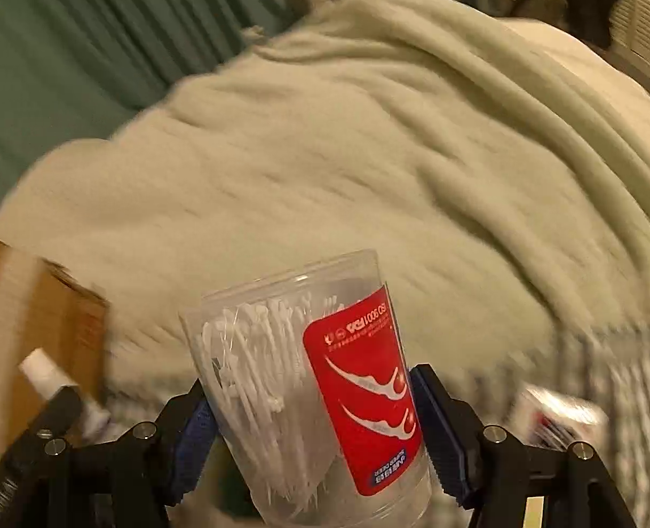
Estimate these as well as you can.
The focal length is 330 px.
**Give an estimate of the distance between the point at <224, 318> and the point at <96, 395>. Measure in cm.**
around 22.7 cm

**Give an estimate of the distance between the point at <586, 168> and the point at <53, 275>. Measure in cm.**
around 42.0 cm

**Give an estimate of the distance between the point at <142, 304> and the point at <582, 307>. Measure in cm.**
around 31.9 cm

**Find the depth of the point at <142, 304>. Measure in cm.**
around 23.3 cm

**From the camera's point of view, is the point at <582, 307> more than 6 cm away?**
yep

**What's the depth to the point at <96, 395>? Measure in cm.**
around 20.8 cm

